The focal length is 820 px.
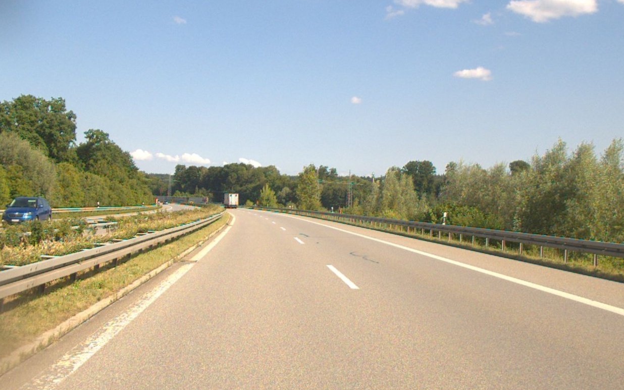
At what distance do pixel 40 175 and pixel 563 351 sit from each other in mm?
69024

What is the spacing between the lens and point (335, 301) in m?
13.1

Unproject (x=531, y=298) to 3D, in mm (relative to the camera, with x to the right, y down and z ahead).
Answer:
(3702, 1671, 13884)

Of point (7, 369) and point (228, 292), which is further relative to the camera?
point (228, 292)

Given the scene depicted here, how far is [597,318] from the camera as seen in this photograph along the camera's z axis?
37.9ft

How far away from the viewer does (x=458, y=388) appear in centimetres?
694

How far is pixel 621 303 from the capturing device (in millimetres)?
13206

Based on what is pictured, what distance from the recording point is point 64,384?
6936 millimetres

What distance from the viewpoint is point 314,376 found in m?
7.37

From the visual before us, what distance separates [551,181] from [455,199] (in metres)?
16.0

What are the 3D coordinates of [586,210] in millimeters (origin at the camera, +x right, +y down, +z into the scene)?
(11690, 616, 35204)

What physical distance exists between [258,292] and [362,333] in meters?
4.80

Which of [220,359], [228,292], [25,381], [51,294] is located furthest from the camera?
[228,292]

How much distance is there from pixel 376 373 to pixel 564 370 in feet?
6.15

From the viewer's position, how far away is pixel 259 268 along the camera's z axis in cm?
1981

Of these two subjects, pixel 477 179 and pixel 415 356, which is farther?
pixel 477 179

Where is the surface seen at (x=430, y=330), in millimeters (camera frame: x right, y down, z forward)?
(1486, 1617, 10247)

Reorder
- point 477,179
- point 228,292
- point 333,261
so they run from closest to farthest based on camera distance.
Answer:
point 228,292, point 333,261, point 477,179

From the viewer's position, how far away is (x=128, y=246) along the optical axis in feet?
57.3

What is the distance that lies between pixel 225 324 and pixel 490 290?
6362mm

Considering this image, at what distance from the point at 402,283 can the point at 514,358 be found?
8.06 metres

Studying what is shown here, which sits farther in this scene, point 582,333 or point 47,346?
point 582,333

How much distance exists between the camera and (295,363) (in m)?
7.98
